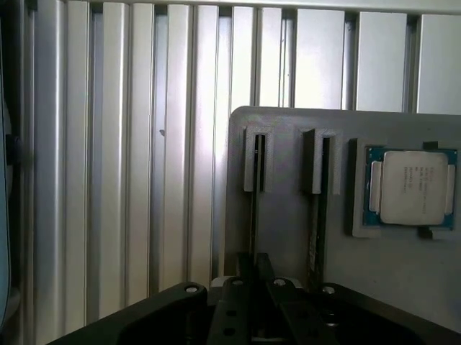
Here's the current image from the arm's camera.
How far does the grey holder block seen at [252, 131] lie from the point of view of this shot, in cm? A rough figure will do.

15 cm

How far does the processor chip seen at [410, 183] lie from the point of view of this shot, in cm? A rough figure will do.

16 cm

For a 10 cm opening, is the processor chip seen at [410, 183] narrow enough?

Yes

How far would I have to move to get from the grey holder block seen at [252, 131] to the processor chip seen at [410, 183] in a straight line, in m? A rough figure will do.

0.10 m

